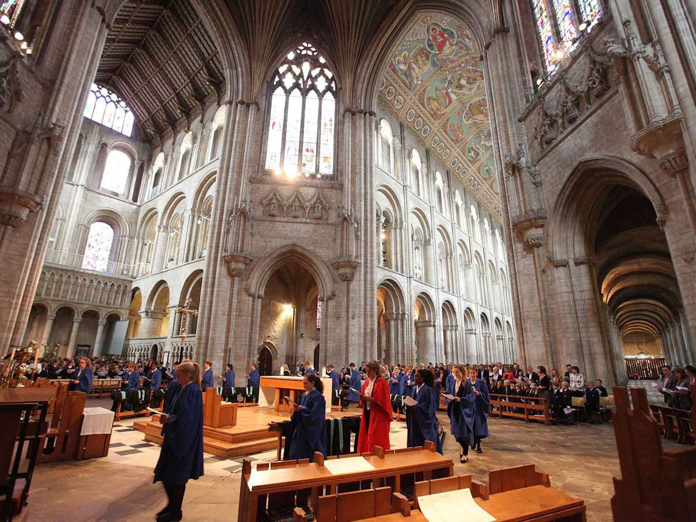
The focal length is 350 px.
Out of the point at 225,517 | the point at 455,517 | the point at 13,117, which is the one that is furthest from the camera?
the point at 13,117

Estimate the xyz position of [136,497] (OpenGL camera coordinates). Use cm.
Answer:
(-217, -243, -365)

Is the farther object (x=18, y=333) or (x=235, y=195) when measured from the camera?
(x=235, y=195)

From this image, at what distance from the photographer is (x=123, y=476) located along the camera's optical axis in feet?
14.2

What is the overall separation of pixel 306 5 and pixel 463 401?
20.3m

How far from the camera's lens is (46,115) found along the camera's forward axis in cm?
966

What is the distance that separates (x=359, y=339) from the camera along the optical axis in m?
14.4

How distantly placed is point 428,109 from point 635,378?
86.8 feet

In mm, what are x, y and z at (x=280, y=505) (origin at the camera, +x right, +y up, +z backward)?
(-574, -2081, -3014)

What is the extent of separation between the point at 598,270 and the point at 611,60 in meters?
8.48

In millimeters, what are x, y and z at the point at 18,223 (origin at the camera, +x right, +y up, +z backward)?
(-8199, 943, -8856)

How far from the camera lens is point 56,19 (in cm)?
1019

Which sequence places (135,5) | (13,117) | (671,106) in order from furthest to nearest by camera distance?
1. (135,5)
2. (13,117)
3. (671,106)

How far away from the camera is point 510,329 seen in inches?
1173

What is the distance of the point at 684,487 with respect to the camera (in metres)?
1.15

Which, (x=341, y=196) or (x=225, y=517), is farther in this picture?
(x=341, y=196)

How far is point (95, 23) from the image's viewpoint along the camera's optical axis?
36.9ft

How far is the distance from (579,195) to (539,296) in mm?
2853

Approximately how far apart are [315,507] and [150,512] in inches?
83.0

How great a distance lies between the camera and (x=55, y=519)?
3034 millimetres

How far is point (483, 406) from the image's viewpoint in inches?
231

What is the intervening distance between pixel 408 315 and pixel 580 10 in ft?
45.2
